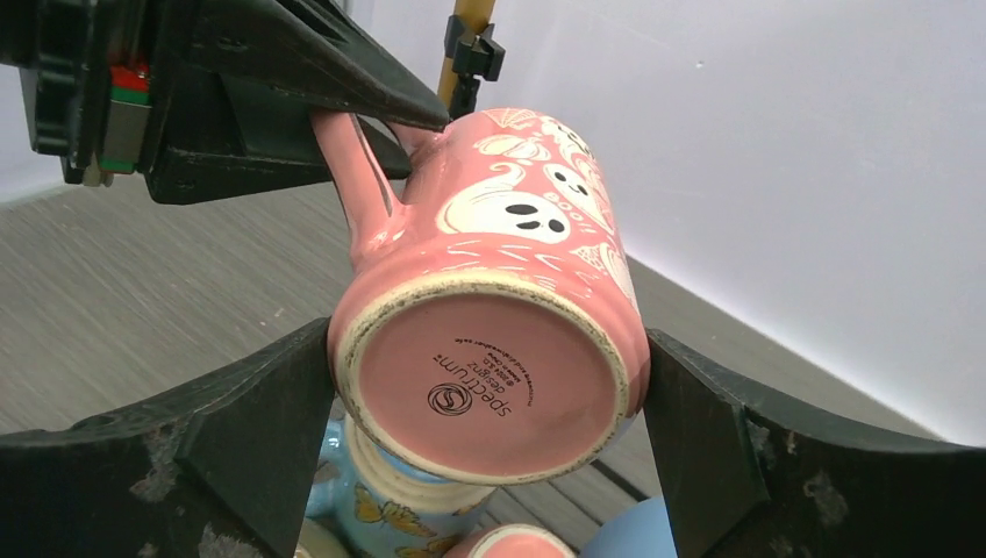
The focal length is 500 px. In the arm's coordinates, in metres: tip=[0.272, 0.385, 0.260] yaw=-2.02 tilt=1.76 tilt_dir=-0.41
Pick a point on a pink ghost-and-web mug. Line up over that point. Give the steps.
Pink ghost-and-web mug: at (512, 221)
Going straight down, the gripper lands at: (485, 337)
Offset right in the image ≈ -0.004 m
Offset up in the image ≈ -0.002 m
Image right, in the arm's axes = (cos(yaw), sin(yaw)) = (cos(-2.02), sin(-2.02)) = (-0.434, -0.901)
Image up, in the arm's axes = (-sin(yaw), cos(yaw)) = (0.901, -0.434)
Move = offset right × image right + offset up × image up = -0.004 × (-0.434, -0.901) + (-0.002) × (0.901, -0.434) = (0.000, 0.004) m
Target = tip + move = (0.272, 0.385) + (0.000, 0.004) = (0.272, 0.389) m
Length of the move = √(0.000² + 0.004²) = 0.004 m
Lined up to begin with (within 0.02 m)? 0.004 < 0.02, so yes
